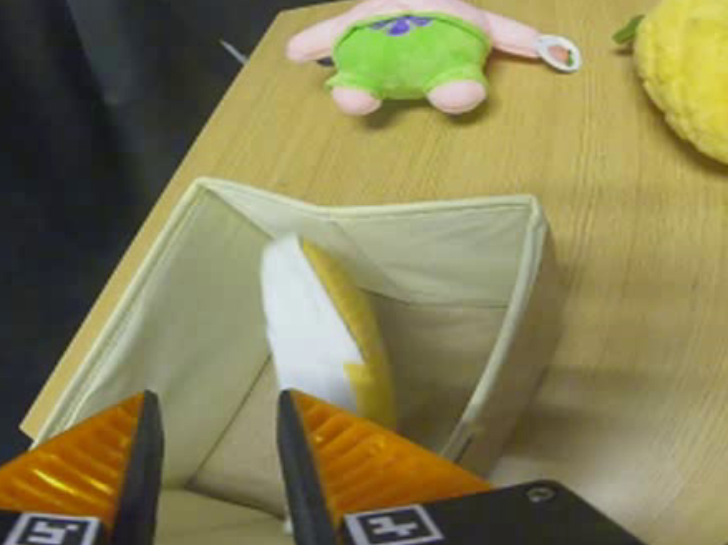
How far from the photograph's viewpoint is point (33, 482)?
0.083m

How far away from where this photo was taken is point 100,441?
0.103 m

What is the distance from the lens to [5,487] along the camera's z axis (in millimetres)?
79

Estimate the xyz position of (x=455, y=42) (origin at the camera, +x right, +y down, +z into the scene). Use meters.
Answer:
(0.070, -0.141, 0.311)

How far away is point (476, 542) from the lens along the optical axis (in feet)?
0.265

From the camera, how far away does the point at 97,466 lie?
0.308ft

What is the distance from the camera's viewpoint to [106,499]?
85mm

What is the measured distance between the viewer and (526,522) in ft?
0.285

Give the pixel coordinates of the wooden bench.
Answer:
[680, 325]

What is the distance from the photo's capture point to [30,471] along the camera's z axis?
0.086 m

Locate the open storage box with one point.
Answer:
(461, 250)
